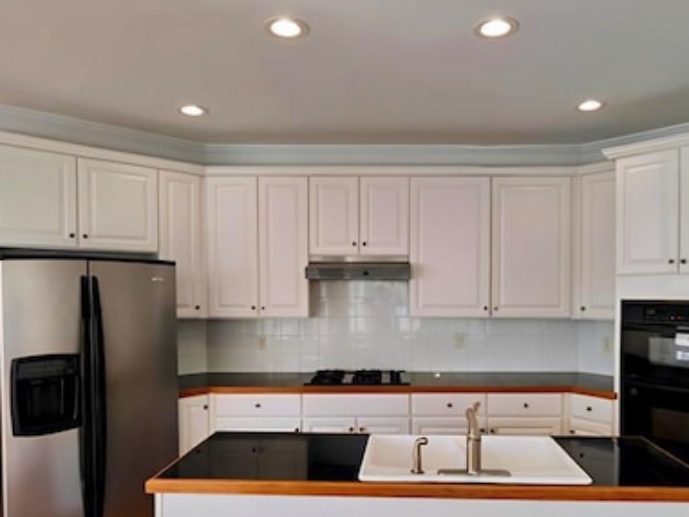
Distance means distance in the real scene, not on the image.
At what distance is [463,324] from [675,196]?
5.63 ft

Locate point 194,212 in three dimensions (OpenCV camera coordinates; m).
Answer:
(-1.04, -0.31, 3.78)

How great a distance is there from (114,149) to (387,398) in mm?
2497

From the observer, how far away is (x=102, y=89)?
9.83ft

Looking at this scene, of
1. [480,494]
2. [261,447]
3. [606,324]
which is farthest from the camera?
[606,324]

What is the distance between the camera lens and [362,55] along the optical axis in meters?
2.47

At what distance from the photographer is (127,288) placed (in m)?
3.06

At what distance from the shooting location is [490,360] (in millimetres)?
3866

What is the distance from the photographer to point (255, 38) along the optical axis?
236 cm

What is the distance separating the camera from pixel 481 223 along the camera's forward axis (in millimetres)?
3676

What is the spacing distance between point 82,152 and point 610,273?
3507 millimetres

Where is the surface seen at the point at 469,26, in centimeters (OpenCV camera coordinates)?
(53, -95, 216)

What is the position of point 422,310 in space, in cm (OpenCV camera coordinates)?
(59, 39, 370)

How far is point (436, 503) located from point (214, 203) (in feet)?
9.39

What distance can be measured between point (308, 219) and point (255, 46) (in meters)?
1.53

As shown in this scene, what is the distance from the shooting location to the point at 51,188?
323 cm

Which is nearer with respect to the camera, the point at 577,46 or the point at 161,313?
the point at 577,46

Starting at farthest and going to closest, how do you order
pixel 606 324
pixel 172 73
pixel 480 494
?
1. pixel 606 324
2. pixel 172 73
3. pixel 480 494

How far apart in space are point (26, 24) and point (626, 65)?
2679mm

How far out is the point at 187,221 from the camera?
147 inches

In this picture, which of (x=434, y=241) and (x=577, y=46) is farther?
(x=434, y=241)

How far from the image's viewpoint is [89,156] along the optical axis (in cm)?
337

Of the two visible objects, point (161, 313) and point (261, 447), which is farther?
point (161, 313)
